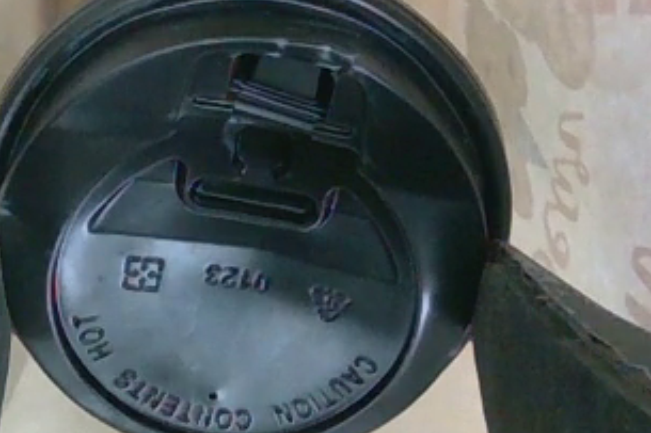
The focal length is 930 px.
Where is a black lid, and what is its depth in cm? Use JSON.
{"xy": [242, 201], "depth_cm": 13.8}
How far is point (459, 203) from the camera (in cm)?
13.6
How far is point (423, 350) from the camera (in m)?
0.145
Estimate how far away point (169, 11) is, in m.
0.134
